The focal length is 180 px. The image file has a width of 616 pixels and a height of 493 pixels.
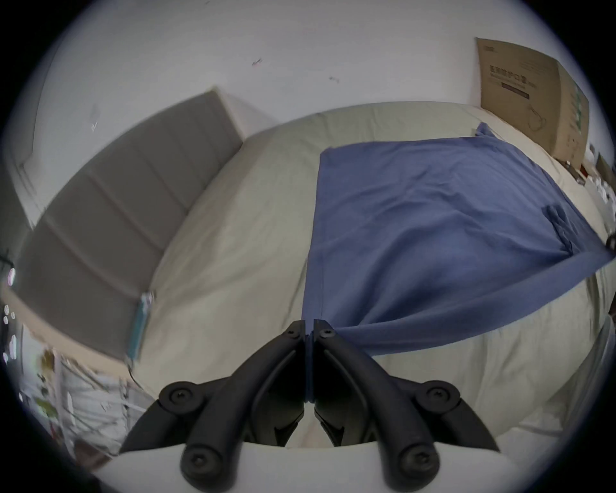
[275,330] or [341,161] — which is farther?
[341,161]

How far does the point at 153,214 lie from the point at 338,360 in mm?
556

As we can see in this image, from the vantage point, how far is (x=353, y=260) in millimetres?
229

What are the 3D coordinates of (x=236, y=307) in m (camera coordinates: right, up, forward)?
(-0.100, -0.085, 0.236)

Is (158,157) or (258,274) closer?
(258,274)

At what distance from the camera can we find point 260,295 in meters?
0.238

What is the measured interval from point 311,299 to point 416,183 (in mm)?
261

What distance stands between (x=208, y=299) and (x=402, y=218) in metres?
0.321

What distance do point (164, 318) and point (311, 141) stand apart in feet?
2.009

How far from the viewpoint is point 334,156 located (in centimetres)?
41.0

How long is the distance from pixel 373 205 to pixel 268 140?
636 mm

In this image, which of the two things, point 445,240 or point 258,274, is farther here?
point 258,274

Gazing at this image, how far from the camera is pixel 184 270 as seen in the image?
324 mm

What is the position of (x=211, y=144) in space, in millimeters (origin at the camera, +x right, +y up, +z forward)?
(-410, 435, 622)

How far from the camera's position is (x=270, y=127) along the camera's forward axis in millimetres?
872

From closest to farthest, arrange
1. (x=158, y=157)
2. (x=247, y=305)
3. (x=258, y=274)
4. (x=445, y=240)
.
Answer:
(x=445, y=240)
(x=247, y=305)
(x=258, y=274)
(x=158, y=157)

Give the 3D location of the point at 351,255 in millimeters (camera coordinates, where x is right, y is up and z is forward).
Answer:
(56, -10, 235)

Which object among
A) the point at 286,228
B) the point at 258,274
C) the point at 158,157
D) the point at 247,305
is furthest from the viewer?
the point at 158,157

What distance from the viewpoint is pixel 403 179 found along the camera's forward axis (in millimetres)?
287

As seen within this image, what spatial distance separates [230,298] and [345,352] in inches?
8.73

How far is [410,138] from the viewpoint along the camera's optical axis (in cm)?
38.8

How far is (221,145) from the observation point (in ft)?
2.246

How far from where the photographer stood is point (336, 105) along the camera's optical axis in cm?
76.7
